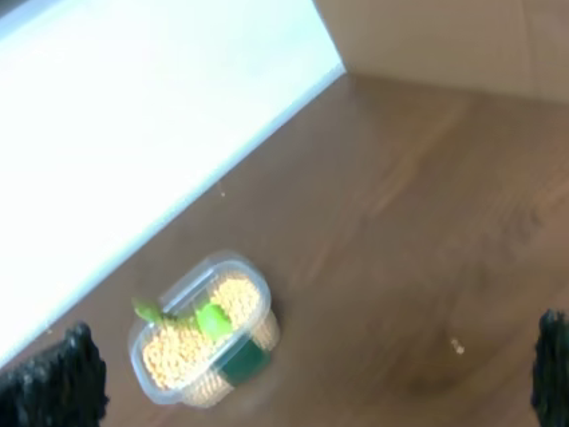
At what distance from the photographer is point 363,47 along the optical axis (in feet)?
2.563

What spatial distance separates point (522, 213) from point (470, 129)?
17.5 cm

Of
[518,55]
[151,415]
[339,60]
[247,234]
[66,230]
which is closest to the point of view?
[151,415]

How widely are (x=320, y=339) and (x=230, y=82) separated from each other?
0.484m

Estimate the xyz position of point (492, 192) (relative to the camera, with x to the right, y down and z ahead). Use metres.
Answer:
(0.244, -0.025, 0.496)

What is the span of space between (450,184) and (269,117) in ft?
1.317

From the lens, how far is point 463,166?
0.544 metres

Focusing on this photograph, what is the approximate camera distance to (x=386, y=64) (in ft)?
2.513

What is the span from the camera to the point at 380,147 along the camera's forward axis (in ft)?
2.129

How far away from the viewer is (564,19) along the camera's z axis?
470 millimetres

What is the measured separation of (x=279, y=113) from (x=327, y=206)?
0.962ft

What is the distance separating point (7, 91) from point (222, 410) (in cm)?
50.0

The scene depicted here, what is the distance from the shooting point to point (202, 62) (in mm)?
723

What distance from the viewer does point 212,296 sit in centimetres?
52.1

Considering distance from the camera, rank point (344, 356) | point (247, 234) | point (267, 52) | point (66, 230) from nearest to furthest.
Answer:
point (344, 356) → point (247, 234) → point (66, 230) → point (267, 52)

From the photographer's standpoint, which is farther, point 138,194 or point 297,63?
point 297,63

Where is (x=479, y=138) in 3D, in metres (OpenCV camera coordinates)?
(0.262, -0.100, 0.566)

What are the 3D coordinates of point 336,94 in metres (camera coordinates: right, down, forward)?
(0.101, -0.228, 0.826)

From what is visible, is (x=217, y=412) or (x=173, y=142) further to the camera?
(x=173, y=142)

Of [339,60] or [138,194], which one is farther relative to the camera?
[339,60]

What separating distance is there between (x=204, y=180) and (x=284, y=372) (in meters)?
0.432

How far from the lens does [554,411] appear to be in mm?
87

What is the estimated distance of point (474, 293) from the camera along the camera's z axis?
42.0cm
